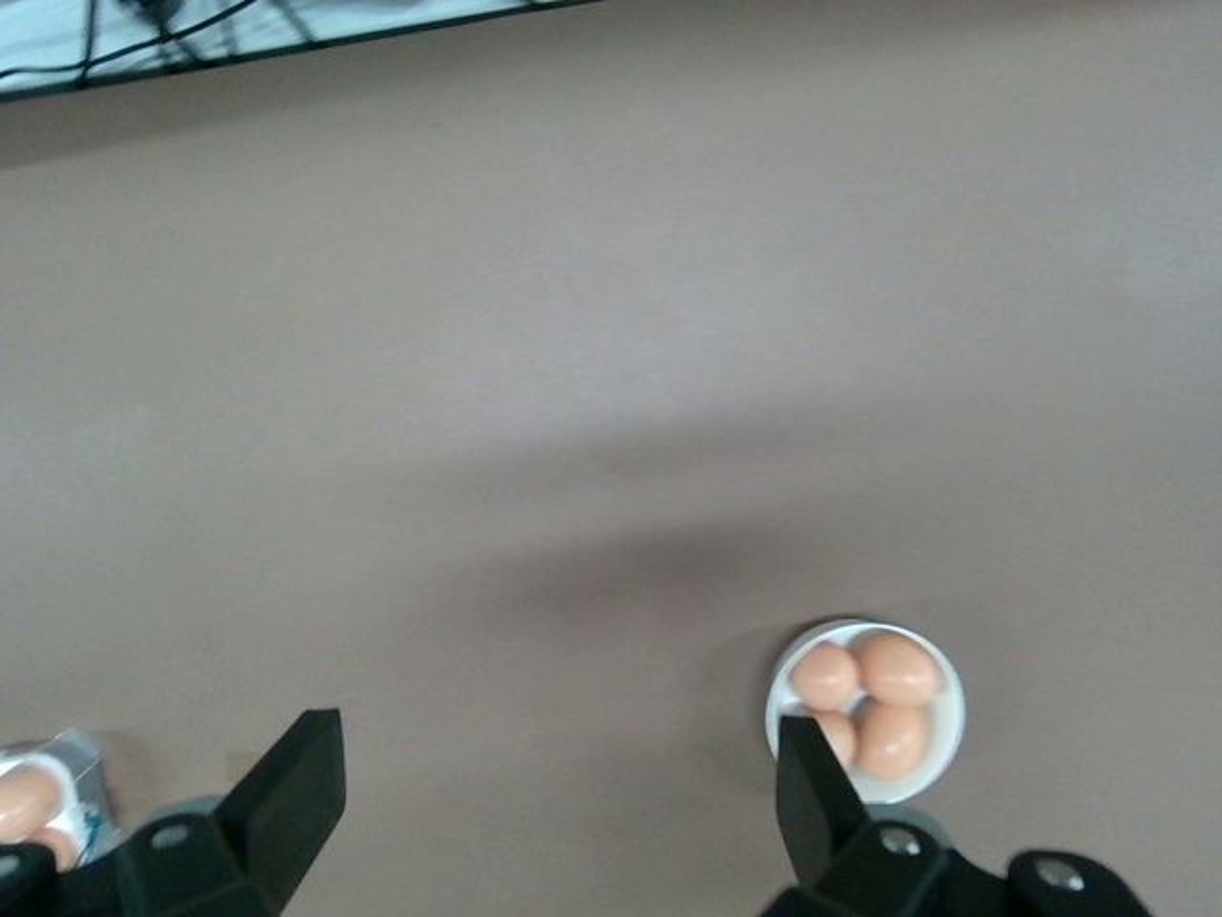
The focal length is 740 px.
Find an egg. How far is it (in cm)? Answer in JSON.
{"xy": [825, 682], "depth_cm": 44.7}
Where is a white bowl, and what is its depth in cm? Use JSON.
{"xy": [948, 711], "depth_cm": 46.4}
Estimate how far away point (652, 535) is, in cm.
49.1
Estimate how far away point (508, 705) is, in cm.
50.4
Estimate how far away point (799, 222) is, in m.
0.471
